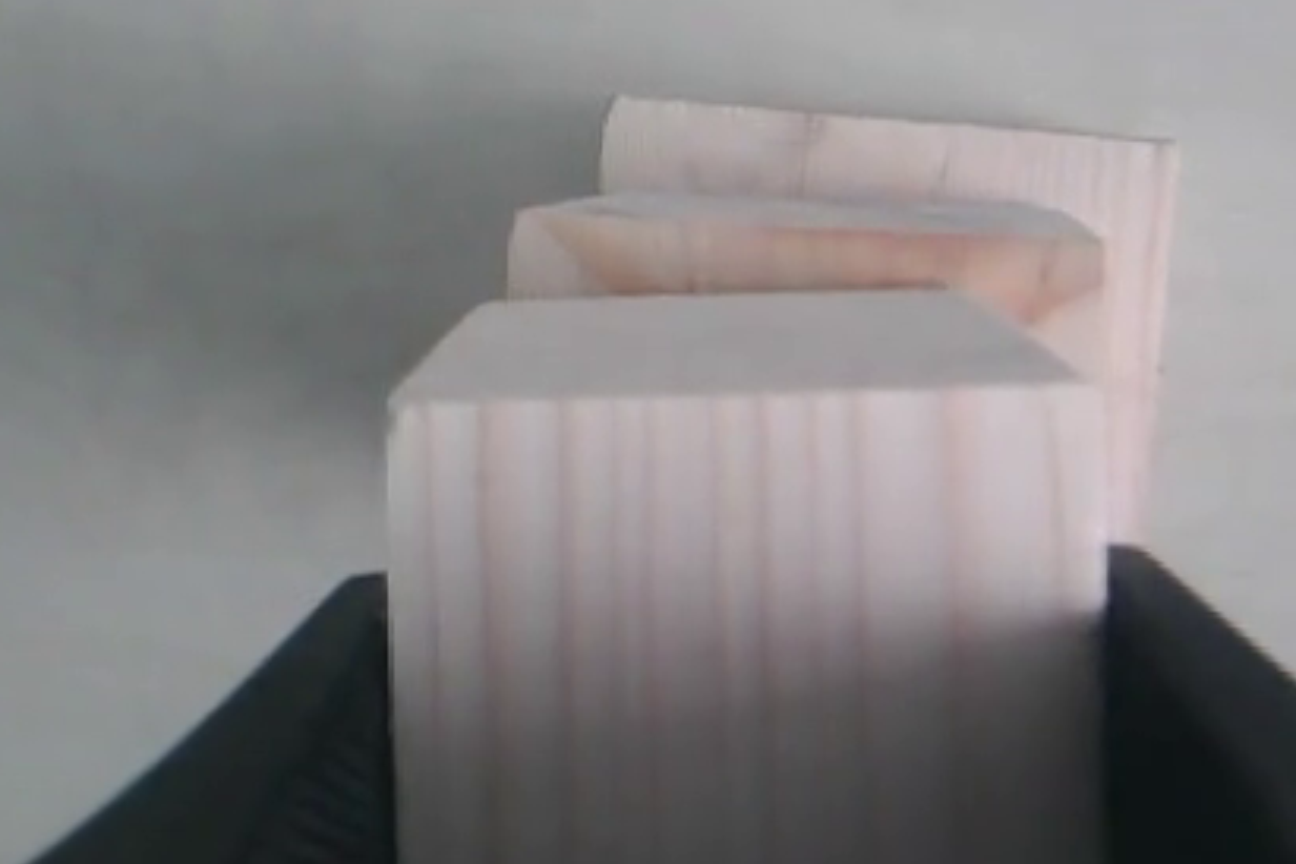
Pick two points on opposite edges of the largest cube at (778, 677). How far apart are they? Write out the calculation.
Physical span ≈ 4.7 cm
Edges: (392, 677), (1095, 677)
Apparent span = 1095 − 392 = 703 px
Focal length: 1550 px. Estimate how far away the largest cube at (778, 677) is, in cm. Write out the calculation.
Distance = focal length × physical span ÷ apparent span = 1550 × 4.7 ÷ 703 = 10.4 cm
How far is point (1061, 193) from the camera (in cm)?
21.1
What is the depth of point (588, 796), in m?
0.102
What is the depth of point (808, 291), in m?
0.156
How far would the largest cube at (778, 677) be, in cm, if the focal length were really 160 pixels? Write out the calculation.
Distance = focal length × physical span ÷ apparent span = 160 × 4.7 ÷ 703 = 1.1 cm
